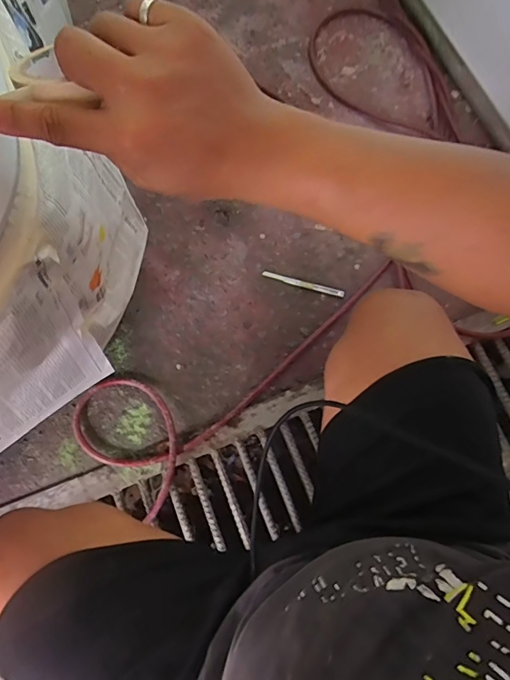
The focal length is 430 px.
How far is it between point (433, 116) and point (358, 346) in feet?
2.394

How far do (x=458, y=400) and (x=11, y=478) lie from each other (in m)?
0.746

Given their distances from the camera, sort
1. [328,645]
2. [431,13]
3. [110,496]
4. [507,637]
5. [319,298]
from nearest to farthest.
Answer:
[507,637]
[328,645]
[110,496]
[319,298]
[431,13]

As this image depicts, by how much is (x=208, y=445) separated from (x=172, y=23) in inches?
26.08

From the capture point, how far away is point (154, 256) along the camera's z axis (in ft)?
2.934

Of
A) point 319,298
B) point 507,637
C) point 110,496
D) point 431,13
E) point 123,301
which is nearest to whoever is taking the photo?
point 507,637

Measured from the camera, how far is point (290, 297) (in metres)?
0.867

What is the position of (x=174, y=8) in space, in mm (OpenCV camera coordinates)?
(-46, -187, 247)

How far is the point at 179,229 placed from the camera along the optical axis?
2.972 feet

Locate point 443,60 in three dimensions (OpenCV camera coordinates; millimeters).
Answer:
(439, -654, 1042)

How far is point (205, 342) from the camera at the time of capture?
845mm

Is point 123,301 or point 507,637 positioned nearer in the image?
point 507,637

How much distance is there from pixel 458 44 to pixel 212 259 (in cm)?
77.5

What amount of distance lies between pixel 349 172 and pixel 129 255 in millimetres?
429

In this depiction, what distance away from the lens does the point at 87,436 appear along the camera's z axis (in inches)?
30.90

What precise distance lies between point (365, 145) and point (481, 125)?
0.913m

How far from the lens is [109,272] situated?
1.874ft

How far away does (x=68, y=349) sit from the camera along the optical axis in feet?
1.763

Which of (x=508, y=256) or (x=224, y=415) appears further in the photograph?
(x=224, y=415)

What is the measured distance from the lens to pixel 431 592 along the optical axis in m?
0.300

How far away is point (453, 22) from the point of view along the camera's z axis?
103.5 cm

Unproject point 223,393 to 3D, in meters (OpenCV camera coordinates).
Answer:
(-0.060, 0.102, 0.814)

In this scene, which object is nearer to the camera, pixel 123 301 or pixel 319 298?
pixel 123 301
